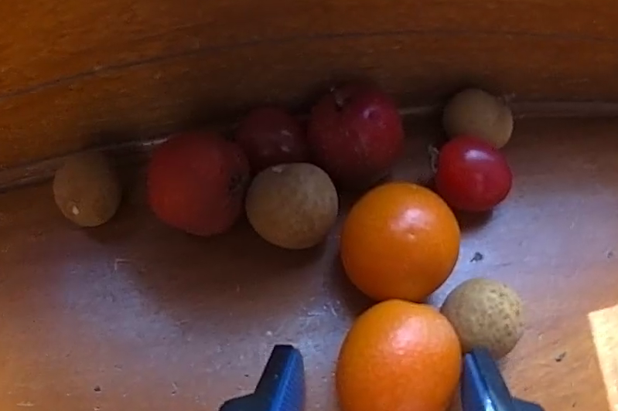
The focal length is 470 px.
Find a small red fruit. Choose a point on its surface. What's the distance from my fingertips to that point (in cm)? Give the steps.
Where the fingertips would meet: pixel (376, 360), depth ≈ 13.1 cm
Small red fruit: pixel (356, 137), depth ≈ 14.0 cm
Ahead = object depth - fingertip depth = 14.0 - 13.1 = 0.9 cm
Right of the fingertips ≈ -0.6 cm
Down from the fingertips ≈ -6.5 cm
Straight-line distance = √(ahead² + right² + down²) = √(0.9² + (-0.6)² + (-6.5)²) = 6.6 cm
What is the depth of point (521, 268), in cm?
15.6
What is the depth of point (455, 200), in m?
0.151
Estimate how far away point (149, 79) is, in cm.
12.8
